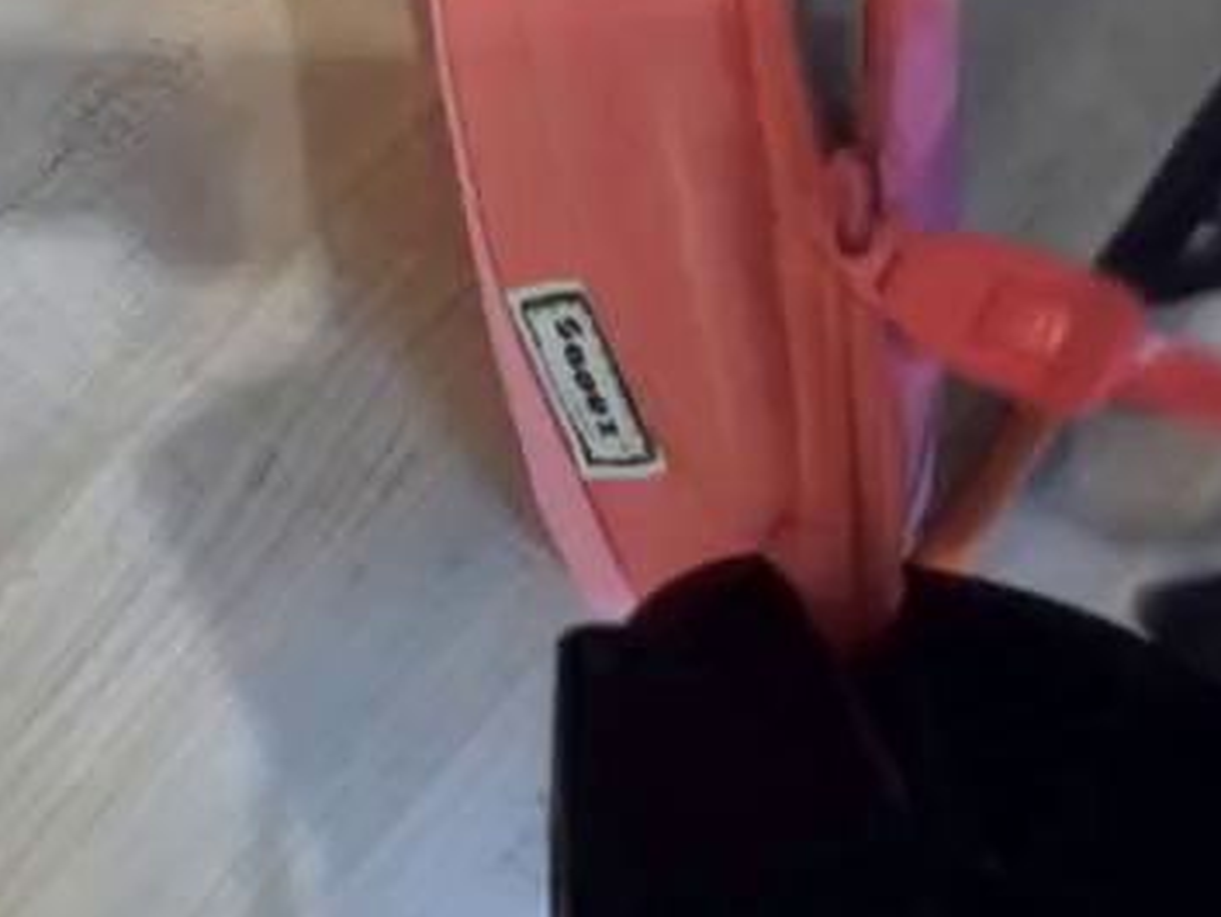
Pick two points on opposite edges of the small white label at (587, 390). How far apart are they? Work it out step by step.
True size ~ 3.2 cm
Endpoints: (540, 286), (626, 475)
Apparent size = sqrt((626 - 540)**2 + (475 - 286)**2) = 208 px
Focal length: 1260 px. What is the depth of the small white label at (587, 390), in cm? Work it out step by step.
Depth = focal length * true size / apparent size = 1260 * 3.2 / 208 = 19.4 cm
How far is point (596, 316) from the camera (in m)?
0.186
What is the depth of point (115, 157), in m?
0.226
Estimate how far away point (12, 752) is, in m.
0.234
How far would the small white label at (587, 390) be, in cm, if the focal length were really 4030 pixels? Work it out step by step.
Depth = focal length * true size / apparent size = 4030 * 3.2 / 208 = 62.0 cm
